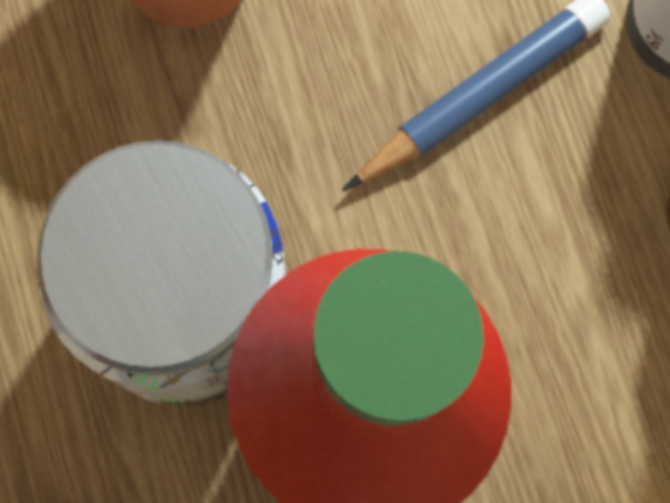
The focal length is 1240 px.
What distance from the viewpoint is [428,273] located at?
0.223 m

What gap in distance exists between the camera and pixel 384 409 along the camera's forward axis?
219mm

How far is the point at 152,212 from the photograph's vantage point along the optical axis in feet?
1.367

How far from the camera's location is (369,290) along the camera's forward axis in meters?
0.223

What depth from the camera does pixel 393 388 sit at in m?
0.219

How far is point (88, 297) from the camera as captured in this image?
1.347ft

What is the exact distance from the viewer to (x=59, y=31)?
0.547 meters
